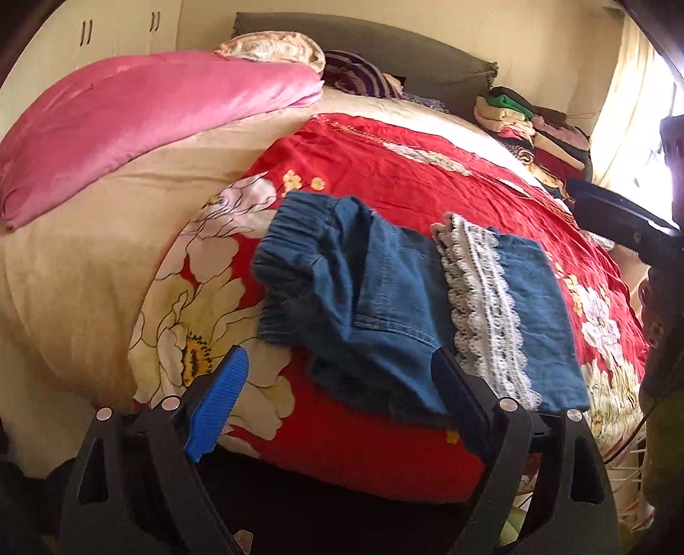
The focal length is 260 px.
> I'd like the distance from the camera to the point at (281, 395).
0.160 m
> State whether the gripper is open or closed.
Open
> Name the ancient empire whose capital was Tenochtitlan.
The Aztec Empire
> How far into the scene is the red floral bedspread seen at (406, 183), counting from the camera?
0.348 m
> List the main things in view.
Bed, headboard, pillows, pink bedding, red floral cover, denim garment, folded cloth stack, curtain, gripper
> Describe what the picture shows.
A robot gripper reaches toward a bed where a blue denim garment with white lace trim lies on a floral cover, with pillows and a stack of folded cloth near the headboard.
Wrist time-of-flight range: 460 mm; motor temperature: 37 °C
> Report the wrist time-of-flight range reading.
460 mm
